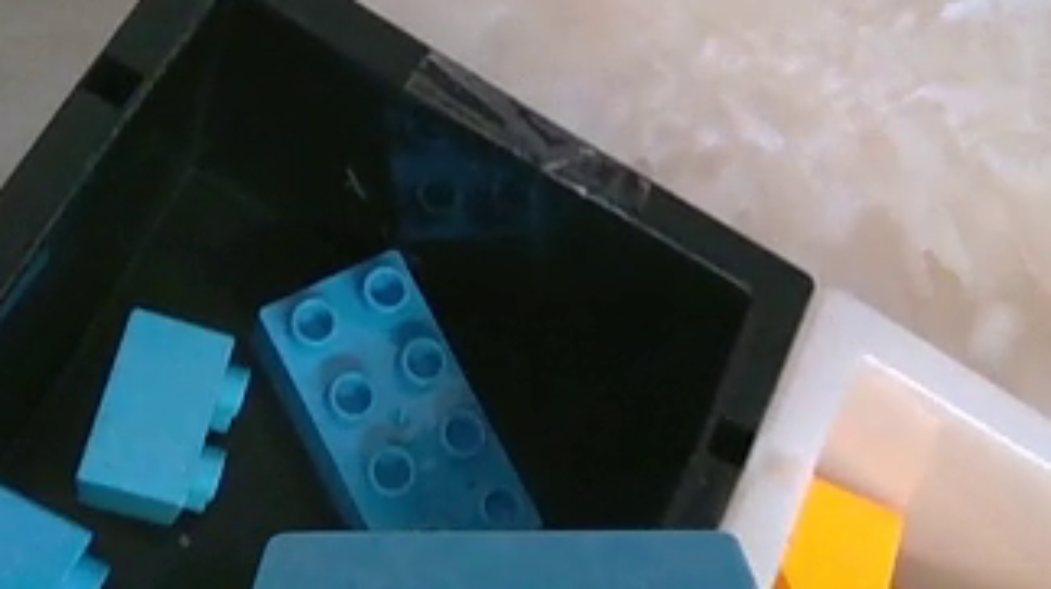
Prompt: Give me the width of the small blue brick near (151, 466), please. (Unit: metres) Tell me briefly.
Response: Looks like 0.019m.

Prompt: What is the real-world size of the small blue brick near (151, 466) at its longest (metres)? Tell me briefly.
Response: around 0.035m

